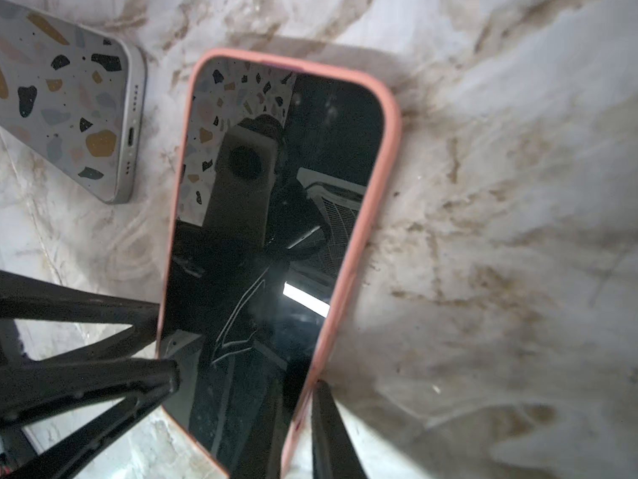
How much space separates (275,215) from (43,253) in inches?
8.26

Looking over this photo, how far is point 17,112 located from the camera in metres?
0.156

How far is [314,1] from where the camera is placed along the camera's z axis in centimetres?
8.5

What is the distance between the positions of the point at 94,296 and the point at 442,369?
13.4cm

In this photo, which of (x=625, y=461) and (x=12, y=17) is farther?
(x=12, y=17)

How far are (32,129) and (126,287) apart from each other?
0.104m

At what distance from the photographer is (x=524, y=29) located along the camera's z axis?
67 millimetres

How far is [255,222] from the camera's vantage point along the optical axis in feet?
0.305

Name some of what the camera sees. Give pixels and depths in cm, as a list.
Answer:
- screen (270, 246): 9.1 cm

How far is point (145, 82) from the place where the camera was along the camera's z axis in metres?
0.121

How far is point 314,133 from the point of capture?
79 millimetres

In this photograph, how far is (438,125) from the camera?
0.251ft

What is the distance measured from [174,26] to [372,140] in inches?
3.86

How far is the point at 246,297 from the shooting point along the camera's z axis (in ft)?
0.325

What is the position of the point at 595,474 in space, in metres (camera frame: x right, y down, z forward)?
(0.066, 0.053, 0.074)

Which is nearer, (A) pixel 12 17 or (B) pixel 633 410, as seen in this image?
(B) pixel 633 410

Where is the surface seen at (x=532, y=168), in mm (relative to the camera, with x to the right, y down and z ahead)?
(50, -16, 70)
